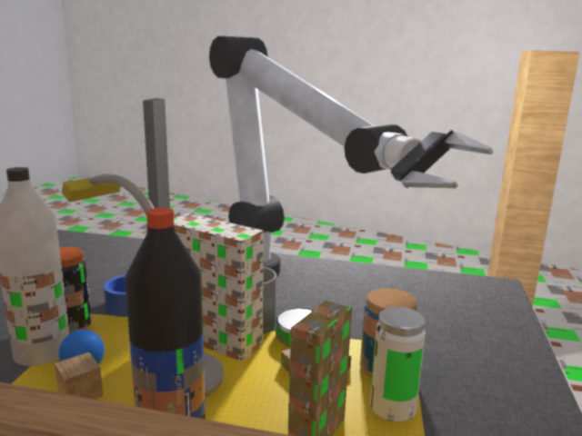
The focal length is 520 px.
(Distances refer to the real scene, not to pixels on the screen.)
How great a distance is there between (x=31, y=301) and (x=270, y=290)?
15.11 inches

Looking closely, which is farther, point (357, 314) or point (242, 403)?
point (357, 314)

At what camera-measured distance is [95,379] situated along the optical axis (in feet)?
2.438

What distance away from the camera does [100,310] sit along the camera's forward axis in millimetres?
1009

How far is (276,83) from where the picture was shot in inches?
40.74

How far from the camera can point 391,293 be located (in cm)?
82.0

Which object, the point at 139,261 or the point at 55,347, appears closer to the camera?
the point at 139,261

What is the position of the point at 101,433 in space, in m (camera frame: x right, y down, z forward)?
(-0.066, 0.075, 0.181)

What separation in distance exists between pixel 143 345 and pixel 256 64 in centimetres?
65.6

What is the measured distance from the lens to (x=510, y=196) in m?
1.828

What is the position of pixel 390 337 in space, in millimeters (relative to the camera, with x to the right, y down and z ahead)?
(131, 158, 683)

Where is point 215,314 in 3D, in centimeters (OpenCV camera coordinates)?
(-12.6, 16.0, 85.6)

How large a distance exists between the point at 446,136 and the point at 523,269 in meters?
1.249

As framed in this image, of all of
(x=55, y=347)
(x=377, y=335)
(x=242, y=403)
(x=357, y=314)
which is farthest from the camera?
(x=357, y=314)

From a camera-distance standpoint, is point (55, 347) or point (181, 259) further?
point (55, 347)

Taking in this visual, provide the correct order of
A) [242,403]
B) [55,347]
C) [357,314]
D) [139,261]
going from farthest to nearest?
1. [357,314]
2. [55,347]
3. [242,403]
4. [139,261]

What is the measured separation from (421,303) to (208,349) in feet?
1.485

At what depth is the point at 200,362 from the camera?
0.637 meters

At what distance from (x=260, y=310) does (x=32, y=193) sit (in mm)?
401

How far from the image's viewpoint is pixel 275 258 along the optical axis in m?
1.194

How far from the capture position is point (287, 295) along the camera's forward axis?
3.577 feet

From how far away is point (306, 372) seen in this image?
62.3cm
